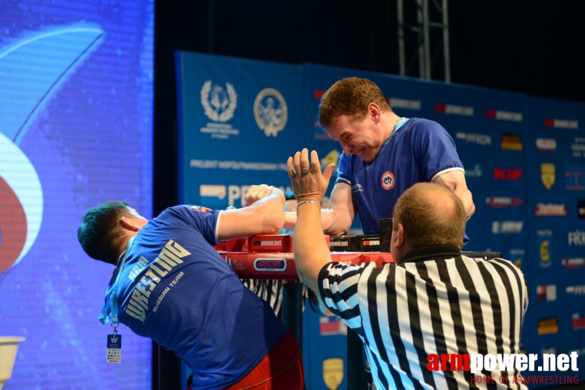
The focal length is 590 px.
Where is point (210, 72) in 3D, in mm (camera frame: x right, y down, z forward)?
(-594, -888, 4281)

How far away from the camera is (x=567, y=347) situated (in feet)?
19.1

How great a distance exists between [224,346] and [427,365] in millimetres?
704

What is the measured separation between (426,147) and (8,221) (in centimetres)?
273

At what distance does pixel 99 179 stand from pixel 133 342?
114 centimetres

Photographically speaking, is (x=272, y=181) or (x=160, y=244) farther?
(x=272, y=181)

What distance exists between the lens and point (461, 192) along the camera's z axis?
6.95 ft

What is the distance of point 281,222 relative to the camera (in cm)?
213

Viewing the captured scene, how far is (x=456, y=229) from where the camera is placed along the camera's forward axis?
1508 millimetres

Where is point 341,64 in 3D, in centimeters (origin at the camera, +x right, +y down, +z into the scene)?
(46, -122, 552)

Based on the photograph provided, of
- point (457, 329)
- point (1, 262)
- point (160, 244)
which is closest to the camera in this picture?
point (457, 329)

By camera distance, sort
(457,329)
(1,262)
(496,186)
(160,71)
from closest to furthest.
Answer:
(457,329), (1,262), (160,71), (496,186)

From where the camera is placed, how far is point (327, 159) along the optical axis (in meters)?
4.79

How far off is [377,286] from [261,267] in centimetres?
61

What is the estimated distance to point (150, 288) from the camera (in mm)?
1879

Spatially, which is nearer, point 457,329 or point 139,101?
point 457,329

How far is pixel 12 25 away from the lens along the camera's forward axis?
379 cm

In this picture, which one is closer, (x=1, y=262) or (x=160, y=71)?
(x=1, y=262)

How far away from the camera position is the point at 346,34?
18.2 ft

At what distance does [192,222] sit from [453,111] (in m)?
4.04

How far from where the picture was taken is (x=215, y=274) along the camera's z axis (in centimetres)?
190

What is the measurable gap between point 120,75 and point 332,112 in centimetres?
230

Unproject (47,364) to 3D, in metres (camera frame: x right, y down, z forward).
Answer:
(-1.55, 1.08, 3.75)
